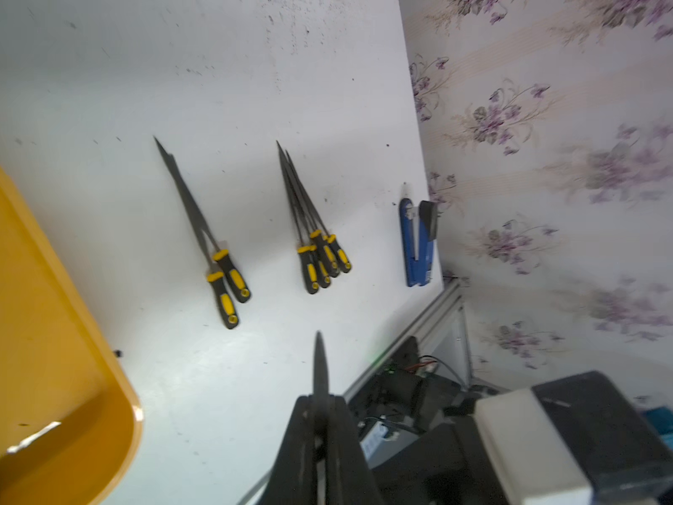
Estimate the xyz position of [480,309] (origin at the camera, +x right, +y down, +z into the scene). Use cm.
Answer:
(35.0, 13.1, 71.0)

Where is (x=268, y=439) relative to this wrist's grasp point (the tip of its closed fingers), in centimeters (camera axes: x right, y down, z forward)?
(-8.4, 17.3, 26.2)

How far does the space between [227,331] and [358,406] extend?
0.261m

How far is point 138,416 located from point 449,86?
0.684 meters

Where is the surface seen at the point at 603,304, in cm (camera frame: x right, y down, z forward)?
(48.9, 8.8, 54.1)

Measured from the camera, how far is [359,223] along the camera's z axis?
1.509 feet

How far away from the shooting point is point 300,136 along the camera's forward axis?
37.4 centimetres

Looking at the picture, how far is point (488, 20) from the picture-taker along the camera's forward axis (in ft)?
1.661

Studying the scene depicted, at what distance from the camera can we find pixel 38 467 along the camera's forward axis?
0.211 meters

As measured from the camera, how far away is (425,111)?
2.068 feet

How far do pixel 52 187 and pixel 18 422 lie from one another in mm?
168

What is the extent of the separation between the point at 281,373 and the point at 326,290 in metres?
0.122

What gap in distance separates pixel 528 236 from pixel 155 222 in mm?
642

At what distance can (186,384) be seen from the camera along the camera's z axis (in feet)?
0.942

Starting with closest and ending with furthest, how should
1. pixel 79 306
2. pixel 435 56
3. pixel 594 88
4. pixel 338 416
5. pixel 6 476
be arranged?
pixel 338 416
pixel 79 306
pixel 6 476
pixel 594 88
pixel 435 56

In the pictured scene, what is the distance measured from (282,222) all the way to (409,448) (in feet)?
0.856

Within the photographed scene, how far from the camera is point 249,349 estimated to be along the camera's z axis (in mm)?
335

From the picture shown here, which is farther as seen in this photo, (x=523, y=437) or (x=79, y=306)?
(x=79, y=306)

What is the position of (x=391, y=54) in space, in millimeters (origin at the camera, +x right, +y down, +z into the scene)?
(96, -328, 501)

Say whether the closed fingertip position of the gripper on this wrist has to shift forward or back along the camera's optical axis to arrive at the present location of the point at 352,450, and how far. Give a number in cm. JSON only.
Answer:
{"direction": "back", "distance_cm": 2.6}

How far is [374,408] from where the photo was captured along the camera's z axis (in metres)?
0.486

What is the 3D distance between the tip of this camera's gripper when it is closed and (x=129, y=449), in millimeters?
200

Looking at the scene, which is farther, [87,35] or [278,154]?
[278,154]

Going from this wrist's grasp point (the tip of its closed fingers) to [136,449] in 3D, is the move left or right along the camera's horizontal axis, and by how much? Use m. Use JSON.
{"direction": "left", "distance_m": 0.144}

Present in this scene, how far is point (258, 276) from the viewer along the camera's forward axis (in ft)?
1.115

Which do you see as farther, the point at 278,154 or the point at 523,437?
the point at 278,154

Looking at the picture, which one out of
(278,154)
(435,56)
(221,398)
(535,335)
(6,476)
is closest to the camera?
(6,476)
